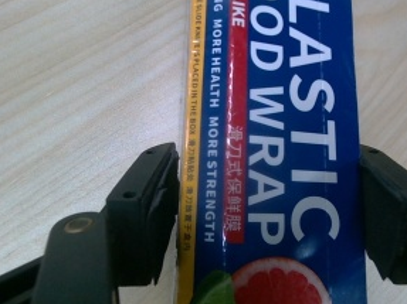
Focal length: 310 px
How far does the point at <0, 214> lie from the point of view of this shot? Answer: Somewhere near 12.3 centimetres.
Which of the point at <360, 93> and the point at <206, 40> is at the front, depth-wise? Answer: Looks like the point at <206, 40>.
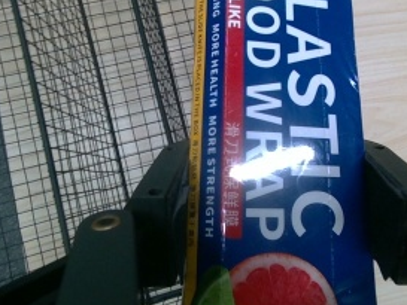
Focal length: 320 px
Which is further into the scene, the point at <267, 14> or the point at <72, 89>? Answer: The point at <72, 89> is more distant.
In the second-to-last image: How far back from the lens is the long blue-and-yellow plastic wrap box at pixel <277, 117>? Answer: The long blue-and-yellow plastic wrap box at pixel <277, 117> sits about 7.0 centimetres away.
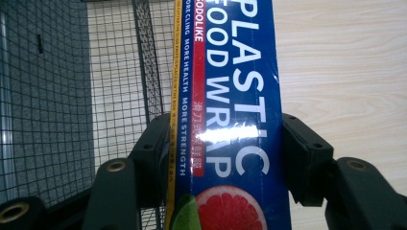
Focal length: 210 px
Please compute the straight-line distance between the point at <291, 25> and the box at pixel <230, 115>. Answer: Just about 37.9 centimetres.
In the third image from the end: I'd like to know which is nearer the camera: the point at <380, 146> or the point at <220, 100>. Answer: The point at <220, 100>, it seems.
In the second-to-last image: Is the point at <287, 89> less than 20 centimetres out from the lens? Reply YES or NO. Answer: YES
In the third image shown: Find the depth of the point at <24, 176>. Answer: It's about 86.1 centimetres away.
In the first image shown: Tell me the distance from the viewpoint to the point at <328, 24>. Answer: Roughly 7.8 centimetres from the viewpoint.
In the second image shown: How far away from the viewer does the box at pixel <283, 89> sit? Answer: Around 8.5 centimetres.
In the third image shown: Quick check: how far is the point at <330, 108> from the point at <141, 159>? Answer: Around 39.5 centimetres.
